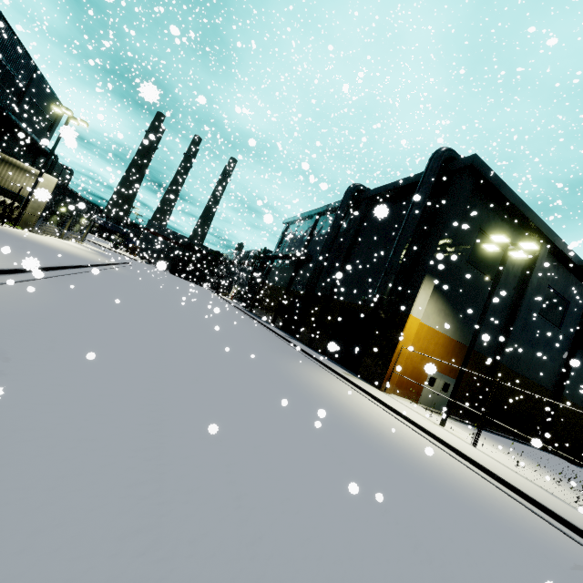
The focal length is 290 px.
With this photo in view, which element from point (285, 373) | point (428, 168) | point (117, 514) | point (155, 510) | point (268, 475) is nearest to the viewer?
point (117, 514)

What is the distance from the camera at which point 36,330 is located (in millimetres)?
6066

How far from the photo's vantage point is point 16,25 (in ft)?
29.6

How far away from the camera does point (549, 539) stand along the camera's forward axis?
6590mm

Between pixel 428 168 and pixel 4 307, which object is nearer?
pixel 4 307

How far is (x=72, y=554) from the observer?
7.41 feet

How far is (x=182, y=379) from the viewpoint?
6.79m

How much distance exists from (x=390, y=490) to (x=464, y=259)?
18399 mm

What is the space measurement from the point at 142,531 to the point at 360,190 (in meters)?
30.2

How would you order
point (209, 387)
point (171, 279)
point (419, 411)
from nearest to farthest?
point (209, 387) → point (419, 411) → point (171, 279)

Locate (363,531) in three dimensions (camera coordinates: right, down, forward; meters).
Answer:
(1.00, 3.33, 4.04)

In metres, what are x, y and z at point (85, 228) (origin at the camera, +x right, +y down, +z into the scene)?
(-27.38, -8.40, 38.69)

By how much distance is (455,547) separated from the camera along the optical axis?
15.2 ft

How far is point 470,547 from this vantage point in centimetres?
481

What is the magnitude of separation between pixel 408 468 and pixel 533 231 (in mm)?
22999

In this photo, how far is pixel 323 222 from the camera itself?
35.4 m

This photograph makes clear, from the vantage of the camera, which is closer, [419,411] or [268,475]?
[268,475]

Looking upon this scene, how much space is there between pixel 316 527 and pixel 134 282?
21.5 m

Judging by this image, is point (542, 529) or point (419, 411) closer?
point (542, 529)

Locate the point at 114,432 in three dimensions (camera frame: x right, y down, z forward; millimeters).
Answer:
(-2364, 1877, 3889)

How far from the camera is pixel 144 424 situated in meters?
4.35

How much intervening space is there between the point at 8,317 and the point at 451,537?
30.8 feet

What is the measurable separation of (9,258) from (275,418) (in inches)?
441
